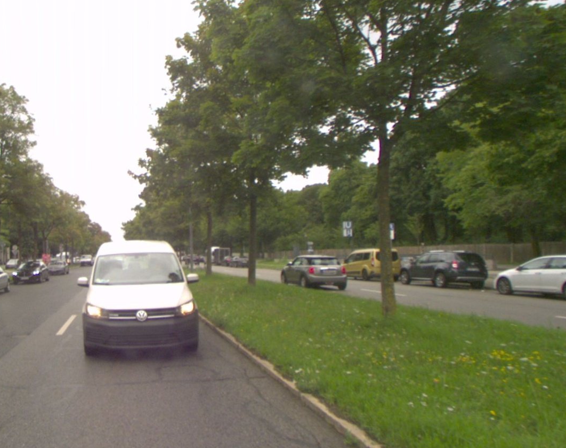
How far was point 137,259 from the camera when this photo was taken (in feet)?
26.6

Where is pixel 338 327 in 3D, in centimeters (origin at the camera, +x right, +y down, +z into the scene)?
(83, 185, 932)

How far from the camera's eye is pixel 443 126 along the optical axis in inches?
325

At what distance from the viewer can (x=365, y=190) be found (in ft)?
259

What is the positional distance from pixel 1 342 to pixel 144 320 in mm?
4349

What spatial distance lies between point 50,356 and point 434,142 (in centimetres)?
655

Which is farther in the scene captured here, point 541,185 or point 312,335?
point 541,185

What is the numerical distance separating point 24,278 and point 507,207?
3179 cm

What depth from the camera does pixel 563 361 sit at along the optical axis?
715cm

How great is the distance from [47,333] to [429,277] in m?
19.7

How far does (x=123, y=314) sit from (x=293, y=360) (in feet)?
7.65

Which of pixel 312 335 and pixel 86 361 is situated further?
pixel 312 335

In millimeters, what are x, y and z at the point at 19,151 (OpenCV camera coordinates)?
(-15492, -4525, 26062)

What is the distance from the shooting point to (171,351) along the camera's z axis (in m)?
6.59

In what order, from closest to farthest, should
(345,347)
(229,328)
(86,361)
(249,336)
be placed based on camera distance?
(86,361) → (345,347) → (249,336) → (229,328)

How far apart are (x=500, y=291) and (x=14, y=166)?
23911mm

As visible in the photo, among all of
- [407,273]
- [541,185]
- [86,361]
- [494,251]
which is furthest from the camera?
[494,251]

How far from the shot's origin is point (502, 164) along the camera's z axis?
2751 cm

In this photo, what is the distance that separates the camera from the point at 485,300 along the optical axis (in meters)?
18.9

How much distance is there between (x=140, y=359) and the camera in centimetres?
712

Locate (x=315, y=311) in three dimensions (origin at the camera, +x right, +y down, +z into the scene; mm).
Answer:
(594, 2033, 12028)

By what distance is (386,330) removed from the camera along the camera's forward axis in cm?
827

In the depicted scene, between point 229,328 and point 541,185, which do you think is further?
point 541,185
